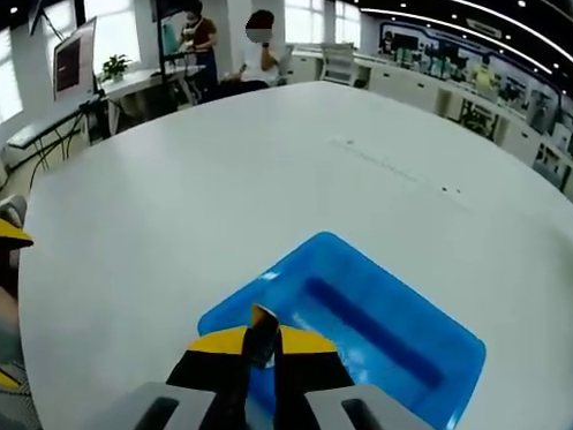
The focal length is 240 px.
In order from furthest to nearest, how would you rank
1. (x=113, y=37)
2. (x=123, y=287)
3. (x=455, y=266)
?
(x=113, y=37) → (x=455, y=266) → (x=123, y=287)

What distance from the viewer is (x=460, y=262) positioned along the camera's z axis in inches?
9.32

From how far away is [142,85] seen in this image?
4.725 feet

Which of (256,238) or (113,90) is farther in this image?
(113,90)

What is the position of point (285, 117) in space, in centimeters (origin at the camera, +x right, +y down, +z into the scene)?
(0.1, -23.5, 55.6)

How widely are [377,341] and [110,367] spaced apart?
0.726 feet

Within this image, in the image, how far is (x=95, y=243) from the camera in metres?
0.233

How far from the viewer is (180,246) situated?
0.244 metres

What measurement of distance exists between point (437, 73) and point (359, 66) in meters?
2.665

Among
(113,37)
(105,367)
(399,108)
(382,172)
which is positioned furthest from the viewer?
(113,37)

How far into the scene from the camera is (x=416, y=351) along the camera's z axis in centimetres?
15.4

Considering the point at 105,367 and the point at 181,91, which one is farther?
the point at 181,91

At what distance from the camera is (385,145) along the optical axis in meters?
0.456

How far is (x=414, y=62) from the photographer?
11.808ft

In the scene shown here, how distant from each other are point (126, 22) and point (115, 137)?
3849mm

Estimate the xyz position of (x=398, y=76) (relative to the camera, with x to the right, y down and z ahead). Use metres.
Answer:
(1.143, -1.337, 1.948)

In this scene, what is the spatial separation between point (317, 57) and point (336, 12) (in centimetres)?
356.2

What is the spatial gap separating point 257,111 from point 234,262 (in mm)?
476

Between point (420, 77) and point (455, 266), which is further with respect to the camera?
point (420, 77)

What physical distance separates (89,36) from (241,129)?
52.7 cm

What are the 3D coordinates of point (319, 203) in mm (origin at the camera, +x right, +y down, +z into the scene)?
(43, -14, 308)

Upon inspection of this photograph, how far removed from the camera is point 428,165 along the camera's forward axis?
1.344 feet

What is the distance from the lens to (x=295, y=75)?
273.0 cm
